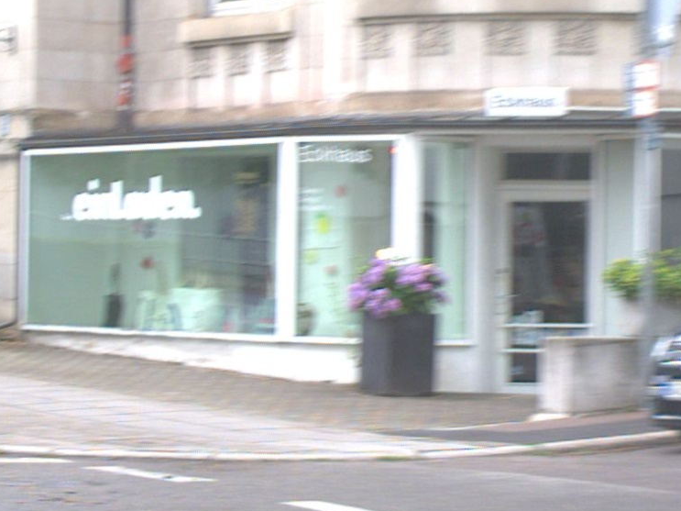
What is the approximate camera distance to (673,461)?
2144cm

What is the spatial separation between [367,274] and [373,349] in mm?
1113

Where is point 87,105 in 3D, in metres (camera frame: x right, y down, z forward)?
(-2.63, -1.55, 32.66)

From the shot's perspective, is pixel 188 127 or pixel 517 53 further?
pixel 188 127

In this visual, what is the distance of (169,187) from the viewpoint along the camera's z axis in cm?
3260

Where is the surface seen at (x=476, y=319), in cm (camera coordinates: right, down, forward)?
(120, 56, 2781)

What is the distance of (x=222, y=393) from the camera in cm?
2761

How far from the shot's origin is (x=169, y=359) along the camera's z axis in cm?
3041

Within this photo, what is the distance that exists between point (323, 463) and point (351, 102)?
32.1ft

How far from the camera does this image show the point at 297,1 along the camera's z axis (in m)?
31.4

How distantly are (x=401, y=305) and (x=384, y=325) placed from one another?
260mm

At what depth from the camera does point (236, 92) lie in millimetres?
31856

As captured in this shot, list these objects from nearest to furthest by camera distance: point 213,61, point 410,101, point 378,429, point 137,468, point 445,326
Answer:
point 137,468 < point 378,429 < point 445,326 < point 410,101 < point 213,61

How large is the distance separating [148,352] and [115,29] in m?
3.98

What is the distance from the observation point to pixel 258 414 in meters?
25.5

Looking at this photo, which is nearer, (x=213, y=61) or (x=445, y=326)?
(x=445, y=326)

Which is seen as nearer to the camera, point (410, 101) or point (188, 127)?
point (410, 101)

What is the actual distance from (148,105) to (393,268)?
5.29m

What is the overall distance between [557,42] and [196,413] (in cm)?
513

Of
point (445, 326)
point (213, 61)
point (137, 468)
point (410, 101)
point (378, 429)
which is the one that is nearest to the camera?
point (137, 468)

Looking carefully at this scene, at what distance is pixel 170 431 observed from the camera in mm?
23656

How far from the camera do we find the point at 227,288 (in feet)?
104

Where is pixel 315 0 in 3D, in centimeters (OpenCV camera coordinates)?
(-24, -246, 3059)
